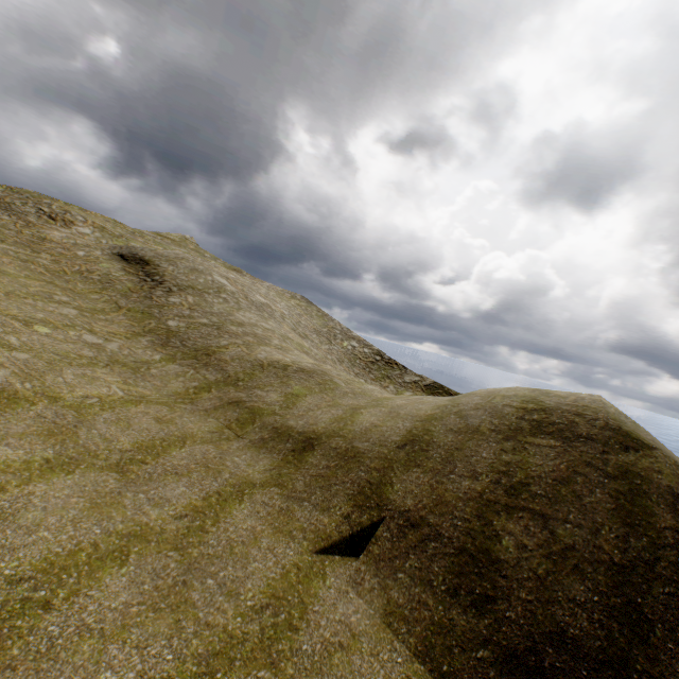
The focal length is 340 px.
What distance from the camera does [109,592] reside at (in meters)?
6.30

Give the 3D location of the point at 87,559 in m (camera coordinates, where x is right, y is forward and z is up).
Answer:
(-4.96, 6.68, -4.33)

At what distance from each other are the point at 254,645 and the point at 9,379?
10410 mm

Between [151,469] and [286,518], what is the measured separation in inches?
161

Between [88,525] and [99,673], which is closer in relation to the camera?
[99,673]

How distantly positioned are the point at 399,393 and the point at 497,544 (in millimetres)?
28238

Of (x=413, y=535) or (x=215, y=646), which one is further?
(x=413, y=535)

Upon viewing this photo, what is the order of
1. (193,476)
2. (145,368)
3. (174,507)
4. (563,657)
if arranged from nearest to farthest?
(563,657) → (174,507) → (193,476) → (145,368)

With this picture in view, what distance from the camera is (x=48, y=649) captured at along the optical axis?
5219mm

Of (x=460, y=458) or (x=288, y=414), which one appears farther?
(x=288, y=414)

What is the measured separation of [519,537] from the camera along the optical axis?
8.59 metres

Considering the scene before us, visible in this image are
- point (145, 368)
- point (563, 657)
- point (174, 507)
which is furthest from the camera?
point (145, 368)

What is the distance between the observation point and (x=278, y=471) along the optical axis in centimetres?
1079

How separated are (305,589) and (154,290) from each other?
2225 cm

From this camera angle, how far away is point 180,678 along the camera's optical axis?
552 cm

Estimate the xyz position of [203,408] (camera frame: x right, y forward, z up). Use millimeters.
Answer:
(-5616, 13984, -2862)

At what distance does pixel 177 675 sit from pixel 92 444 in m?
6.54

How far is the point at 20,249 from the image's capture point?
860 inches

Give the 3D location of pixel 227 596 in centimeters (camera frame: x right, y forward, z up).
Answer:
(-228, 690, -523)

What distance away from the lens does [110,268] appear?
2508 centimetres

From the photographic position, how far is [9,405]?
952 cm

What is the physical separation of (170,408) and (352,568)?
8907 millimetres

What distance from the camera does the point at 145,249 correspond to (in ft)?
104
